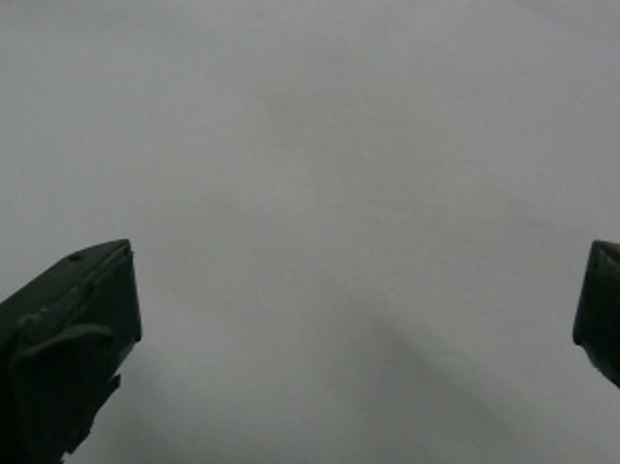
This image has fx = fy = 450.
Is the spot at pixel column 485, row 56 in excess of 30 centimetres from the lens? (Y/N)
N.
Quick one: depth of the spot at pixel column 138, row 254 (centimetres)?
Depth: 15.4 centimetres.
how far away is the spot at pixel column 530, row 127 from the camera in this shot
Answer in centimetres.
The camera is 17.1 centimetres from the spot at pixel column 530, row 127.
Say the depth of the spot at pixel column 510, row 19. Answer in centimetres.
18.9 centimetres.
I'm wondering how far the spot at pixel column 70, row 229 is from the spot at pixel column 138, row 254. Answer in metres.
Looks like 0.027 metres.
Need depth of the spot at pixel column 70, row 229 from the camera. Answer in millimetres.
I'd estimate 157 millimetres.
